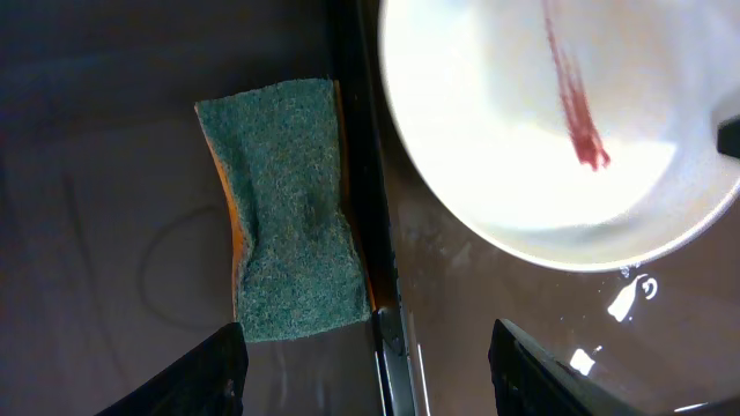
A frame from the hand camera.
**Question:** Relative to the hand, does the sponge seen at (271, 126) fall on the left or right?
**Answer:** left

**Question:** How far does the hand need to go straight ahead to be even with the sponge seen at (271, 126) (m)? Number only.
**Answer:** 0.065

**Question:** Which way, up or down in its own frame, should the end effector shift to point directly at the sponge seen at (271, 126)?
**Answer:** up

